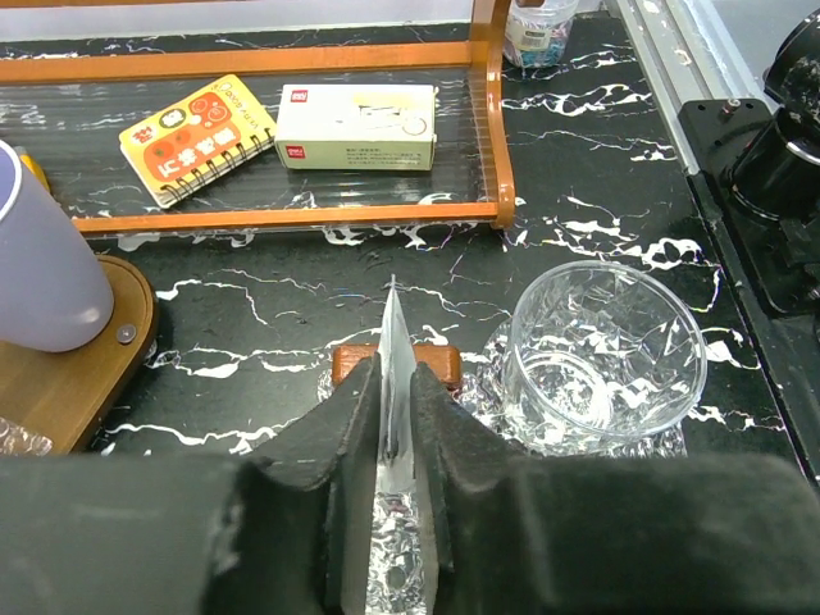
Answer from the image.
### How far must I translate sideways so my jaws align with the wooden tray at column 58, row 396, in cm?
left: 19.0 centimetres

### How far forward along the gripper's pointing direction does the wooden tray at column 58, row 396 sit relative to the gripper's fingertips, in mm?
59 millimetres

